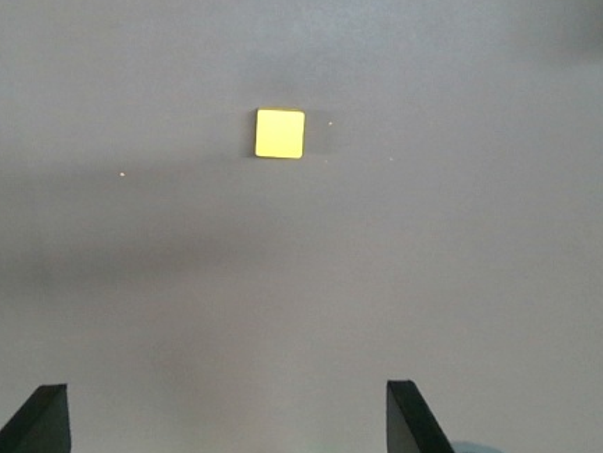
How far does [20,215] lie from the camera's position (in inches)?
24.37

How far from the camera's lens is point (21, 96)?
58.1 cm

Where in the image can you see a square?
(280, 134)

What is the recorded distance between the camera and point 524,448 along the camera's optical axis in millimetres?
748

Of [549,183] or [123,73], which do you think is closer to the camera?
[123,73]

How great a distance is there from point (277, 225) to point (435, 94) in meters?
0.234

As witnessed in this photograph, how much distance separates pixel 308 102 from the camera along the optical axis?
23.82 inches

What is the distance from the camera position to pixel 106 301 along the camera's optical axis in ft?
2.150

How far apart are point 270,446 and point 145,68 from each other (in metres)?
0.505

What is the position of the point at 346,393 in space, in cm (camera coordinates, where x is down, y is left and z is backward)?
(21.4, -5.6, -71.0)

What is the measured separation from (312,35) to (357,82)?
0.237 feet

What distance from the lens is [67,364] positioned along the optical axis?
2.217 ft

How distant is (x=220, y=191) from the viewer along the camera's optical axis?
0.627 meters

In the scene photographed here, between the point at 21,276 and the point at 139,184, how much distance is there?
191 mm

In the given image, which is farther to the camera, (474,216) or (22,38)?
(474,216)

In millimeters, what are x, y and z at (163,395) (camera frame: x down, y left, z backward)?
(217, 178, -695)

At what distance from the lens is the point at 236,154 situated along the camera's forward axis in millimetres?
616

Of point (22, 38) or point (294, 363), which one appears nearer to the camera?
point (22, 38)
